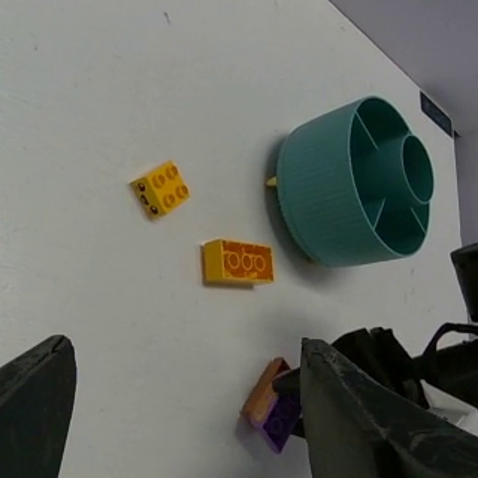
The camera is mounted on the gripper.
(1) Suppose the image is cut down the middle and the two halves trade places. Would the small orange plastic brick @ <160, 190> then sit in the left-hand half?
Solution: no
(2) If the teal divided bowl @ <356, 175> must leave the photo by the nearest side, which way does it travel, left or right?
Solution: right
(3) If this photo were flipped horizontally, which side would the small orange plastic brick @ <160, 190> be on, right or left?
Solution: right
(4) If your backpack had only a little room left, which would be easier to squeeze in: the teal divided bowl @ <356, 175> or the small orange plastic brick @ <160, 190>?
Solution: the small orange plastic brick
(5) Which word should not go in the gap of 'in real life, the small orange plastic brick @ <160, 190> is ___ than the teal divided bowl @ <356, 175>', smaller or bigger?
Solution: bigger
